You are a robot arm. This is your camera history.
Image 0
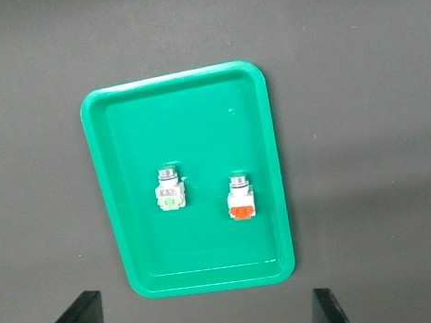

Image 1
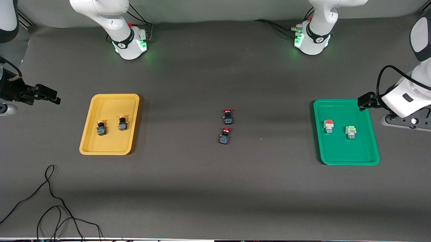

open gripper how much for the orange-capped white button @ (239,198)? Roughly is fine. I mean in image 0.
4 centimetres

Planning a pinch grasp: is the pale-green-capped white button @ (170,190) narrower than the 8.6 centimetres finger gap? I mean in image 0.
yes

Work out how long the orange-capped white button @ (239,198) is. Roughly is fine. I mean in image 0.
6 centimetres

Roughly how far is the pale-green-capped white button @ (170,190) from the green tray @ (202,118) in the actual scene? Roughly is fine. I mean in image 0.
11 centimetres

